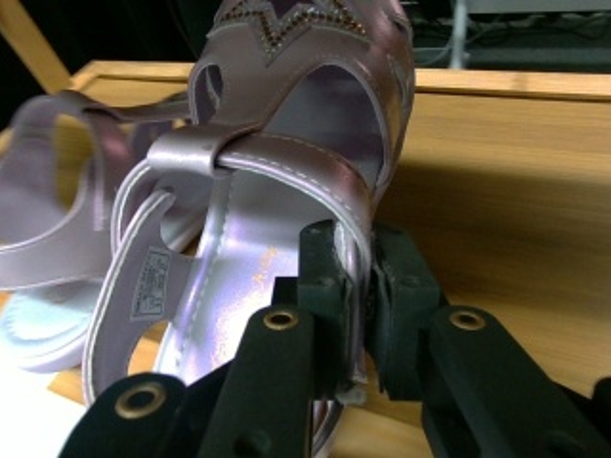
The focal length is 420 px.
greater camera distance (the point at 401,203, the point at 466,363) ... The point at 401,203.
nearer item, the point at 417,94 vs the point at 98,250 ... The point at 98,250.
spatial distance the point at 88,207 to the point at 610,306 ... 184 millimetres.
